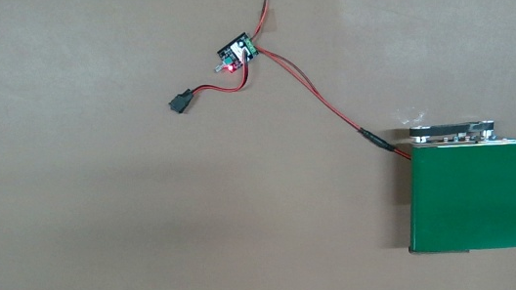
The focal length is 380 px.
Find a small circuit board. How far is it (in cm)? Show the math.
Location: (239, 51)
Edges: (215, 69), (251, 43)
Span in pixels = sqrt((251 - 215)^2 + (69 - 43)^2) = 44 px
True span: about 6.3 cm
Distance = focal length * true span / span in pixels = 380 * 6.3 / 44 = 54.4 cm
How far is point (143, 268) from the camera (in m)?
0.628
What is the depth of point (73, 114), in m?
0.569
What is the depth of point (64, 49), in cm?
54.6
